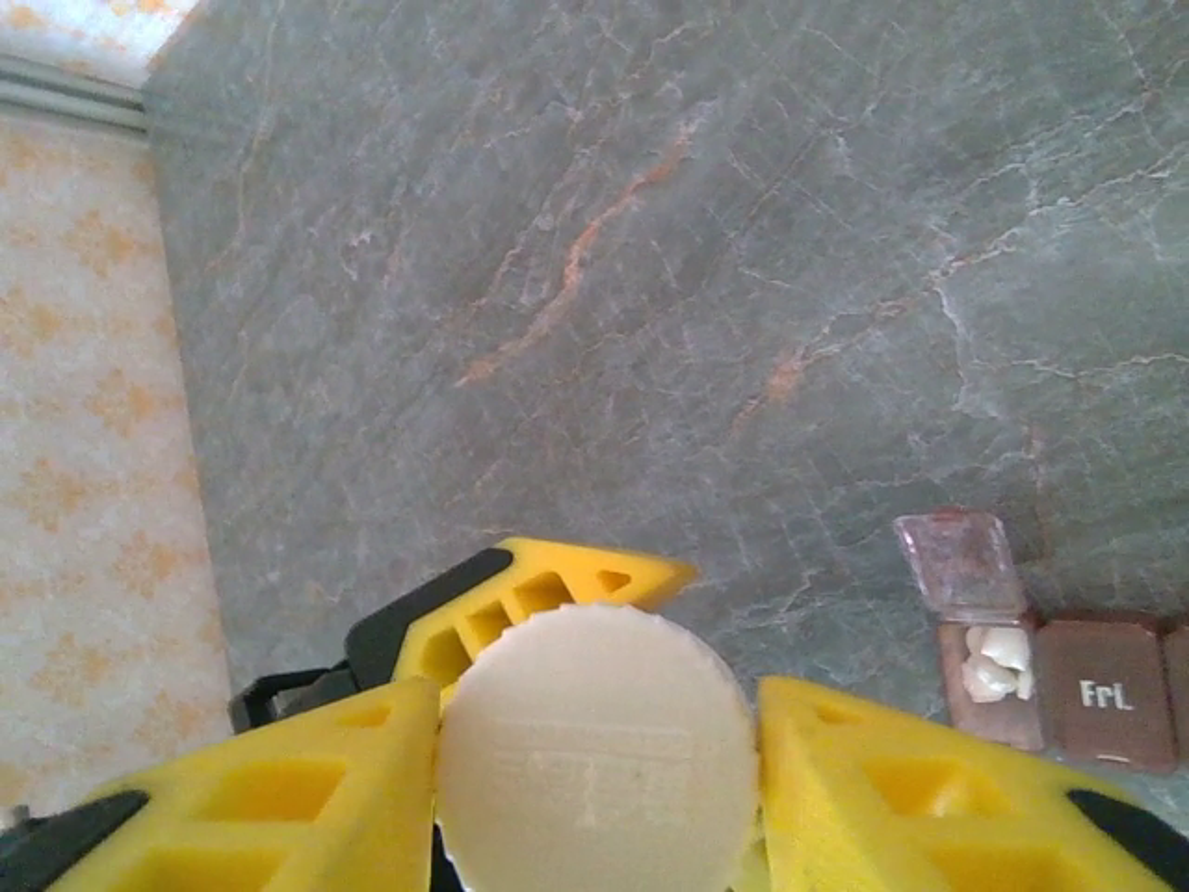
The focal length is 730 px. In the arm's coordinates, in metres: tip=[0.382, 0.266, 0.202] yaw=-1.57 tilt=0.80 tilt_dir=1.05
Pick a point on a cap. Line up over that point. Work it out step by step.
Cap: pixel (595, 744)
Where the gripper would land: (604, 713)
Gap right in the image ≈ 0.003 m
Gap up in the image ≈ -0.001 m
Image right, in the arm's axes = (cos(yaw), sin(yaw)) = (cos(-1.57), sin(-1.57)) = (0.001, -1.000)
Image up, in the arm's axes = (-sin(yaw), cos(yaw)) = (1.000, 0.001)
Move = gap right × image right + gap up × image up = 0.003 × (0.001, -1.000) + (-0.001) × (1.000, 0.001) = (-0.001, -0.003) m
Target = tip + move = (0.382, 0.266) + (-0.001, -0.003) = (0.381, 0.263) m
Distance to move = √((-0.001)² + (-0.003)²) = 0.003 m
Lined up already (within 0.02 m)? 0.003 < 0.02, so yes
